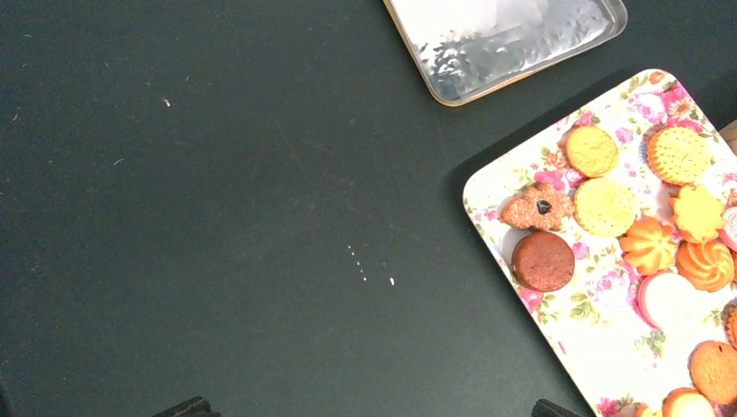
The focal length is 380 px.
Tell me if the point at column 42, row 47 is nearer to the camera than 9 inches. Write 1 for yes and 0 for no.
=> 0
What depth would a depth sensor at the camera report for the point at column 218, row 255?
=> approximately 11.1 inches
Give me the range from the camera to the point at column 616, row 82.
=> approximately 12.6 inches
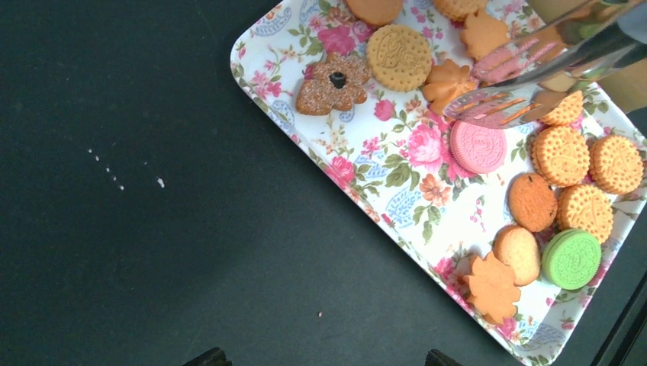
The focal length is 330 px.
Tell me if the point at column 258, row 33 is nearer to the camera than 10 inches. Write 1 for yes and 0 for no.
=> 1
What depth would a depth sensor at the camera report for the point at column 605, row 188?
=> approximately 10.4 inches
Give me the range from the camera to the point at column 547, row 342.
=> approximately 9.1 inches
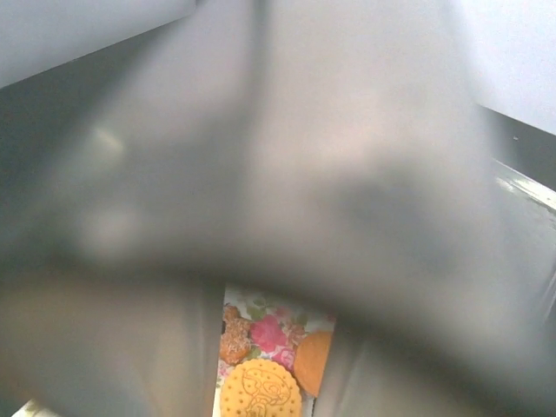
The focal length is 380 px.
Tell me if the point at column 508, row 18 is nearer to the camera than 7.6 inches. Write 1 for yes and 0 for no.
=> 0
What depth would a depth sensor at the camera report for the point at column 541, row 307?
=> approximately 11.4 inches
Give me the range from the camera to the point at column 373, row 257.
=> approximately 12.2 inches
